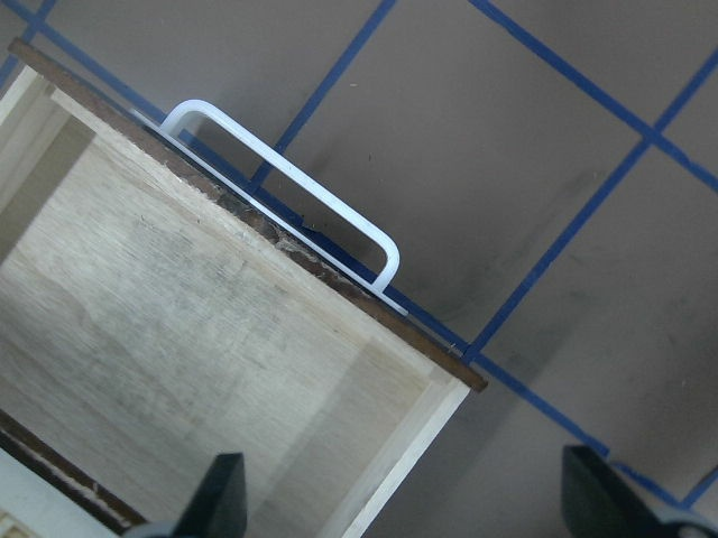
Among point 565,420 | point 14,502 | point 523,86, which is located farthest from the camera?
point 565,420

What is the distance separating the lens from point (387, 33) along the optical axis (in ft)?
1.429

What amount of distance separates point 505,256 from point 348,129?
0.174 metres

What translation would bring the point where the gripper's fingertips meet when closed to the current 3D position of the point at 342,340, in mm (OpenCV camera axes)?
(-24, -11, 192)

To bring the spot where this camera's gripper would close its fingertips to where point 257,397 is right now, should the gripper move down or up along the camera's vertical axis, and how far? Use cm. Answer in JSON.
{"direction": "down", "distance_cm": 2.8}

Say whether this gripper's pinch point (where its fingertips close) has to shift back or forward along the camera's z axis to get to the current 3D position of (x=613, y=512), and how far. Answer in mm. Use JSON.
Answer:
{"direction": "back", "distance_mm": 46}

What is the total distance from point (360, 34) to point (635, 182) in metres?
0.262

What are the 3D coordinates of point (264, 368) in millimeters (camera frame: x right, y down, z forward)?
(-65, 66, 352)

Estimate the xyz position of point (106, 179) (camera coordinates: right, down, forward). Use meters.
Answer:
(-0.170, -0.061, 0.347)

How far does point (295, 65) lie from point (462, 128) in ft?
0.498

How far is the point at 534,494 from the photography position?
47.1cm

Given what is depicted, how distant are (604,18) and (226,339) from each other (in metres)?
0.391

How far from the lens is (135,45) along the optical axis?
450 mm

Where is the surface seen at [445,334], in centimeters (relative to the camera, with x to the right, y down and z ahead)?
(7.5, 5.6, 46.0)

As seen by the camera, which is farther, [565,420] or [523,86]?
[565,420]

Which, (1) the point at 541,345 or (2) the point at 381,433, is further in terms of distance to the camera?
(1) the point at 541,345

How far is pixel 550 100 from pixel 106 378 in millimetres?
402

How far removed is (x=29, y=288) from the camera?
1.149 feet

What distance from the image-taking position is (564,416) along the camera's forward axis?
46.1 centimetres

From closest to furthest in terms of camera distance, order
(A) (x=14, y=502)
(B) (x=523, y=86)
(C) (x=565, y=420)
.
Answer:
(A) (x=14, y=502)
(B) (x=523, y=86)
(C) (x=565, y=420)

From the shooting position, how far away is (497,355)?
459mm

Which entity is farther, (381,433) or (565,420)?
(565,420)

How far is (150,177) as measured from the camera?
1.142 feet

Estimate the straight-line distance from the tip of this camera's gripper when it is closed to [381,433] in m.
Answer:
0.200

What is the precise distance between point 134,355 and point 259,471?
116 mm

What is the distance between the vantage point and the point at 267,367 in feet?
1.156

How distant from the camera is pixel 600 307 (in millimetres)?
449
